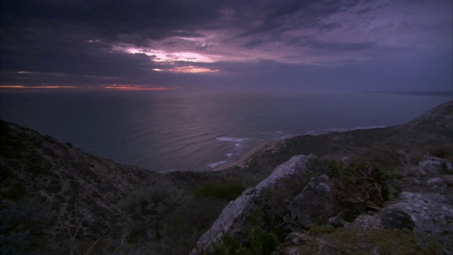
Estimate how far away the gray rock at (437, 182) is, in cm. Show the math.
Edge pixels: (426, 182), (445, 181)
True span: about 34.8 cm
Span in pixels = sqrt((445 - 426)^2 + (182 - 181)^2) = 19 px
Focal length: about 210 px
Depth = focal length * true span / span in pixels = 210 * 34.8 / 19 = 384.6 cm
